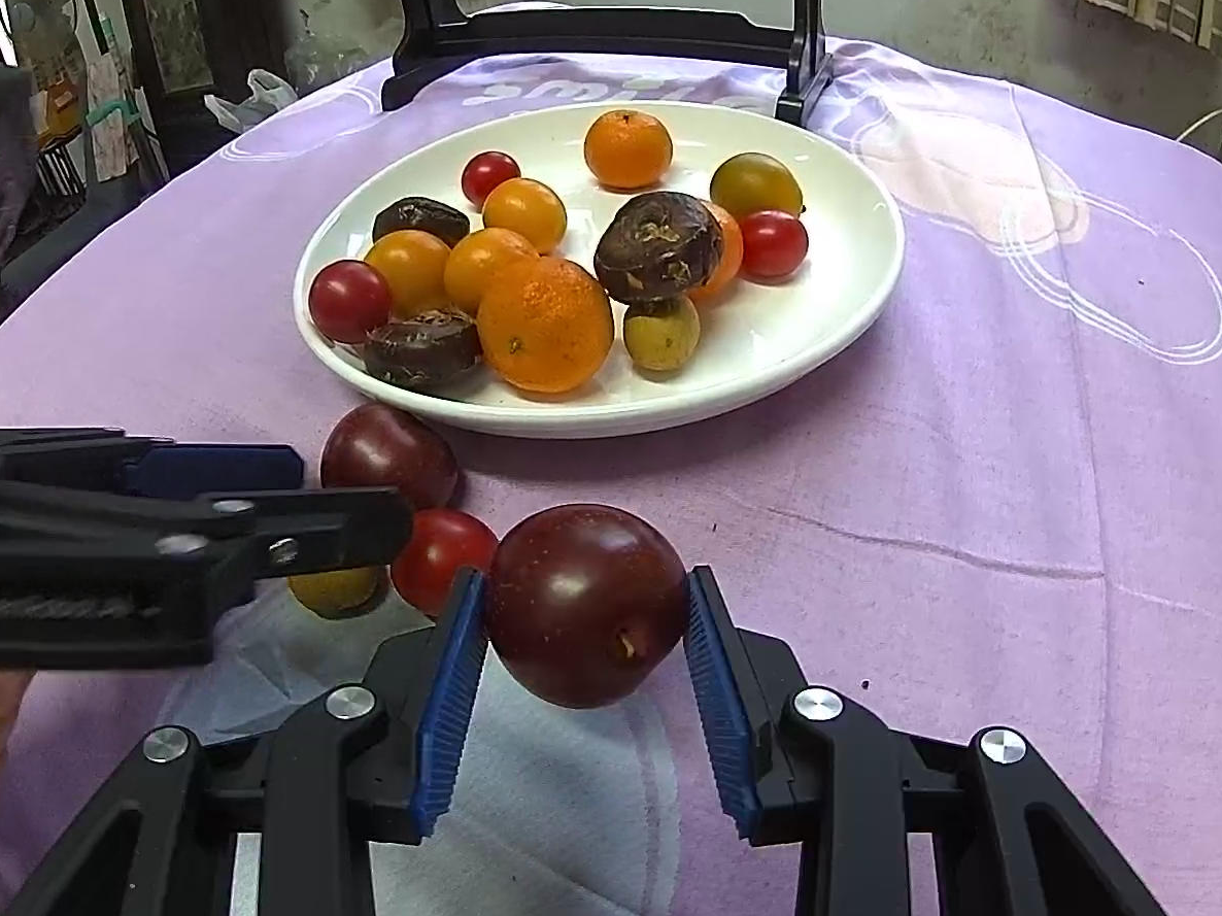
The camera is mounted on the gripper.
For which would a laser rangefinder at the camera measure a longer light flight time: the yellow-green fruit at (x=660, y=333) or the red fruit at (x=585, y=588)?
The yellow-green fruit
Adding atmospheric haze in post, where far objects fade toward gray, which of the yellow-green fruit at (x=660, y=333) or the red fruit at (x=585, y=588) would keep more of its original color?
The red fruit
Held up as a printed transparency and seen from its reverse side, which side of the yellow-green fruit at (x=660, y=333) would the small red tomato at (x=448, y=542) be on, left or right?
Right
